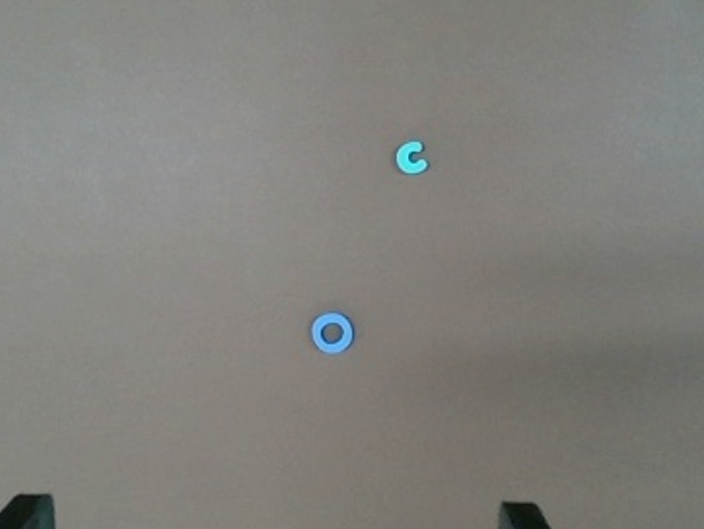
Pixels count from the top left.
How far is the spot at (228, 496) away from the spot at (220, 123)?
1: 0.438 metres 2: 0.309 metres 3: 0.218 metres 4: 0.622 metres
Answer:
2
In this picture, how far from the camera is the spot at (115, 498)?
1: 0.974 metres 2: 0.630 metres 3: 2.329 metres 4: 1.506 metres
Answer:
2
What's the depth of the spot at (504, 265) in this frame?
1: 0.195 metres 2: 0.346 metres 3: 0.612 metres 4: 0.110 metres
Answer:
3
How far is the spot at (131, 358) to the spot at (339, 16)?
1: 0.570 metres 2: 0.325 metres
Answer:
2
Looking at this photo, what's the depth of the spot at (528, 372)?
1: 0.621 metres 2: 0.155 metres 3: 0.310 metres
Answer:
1
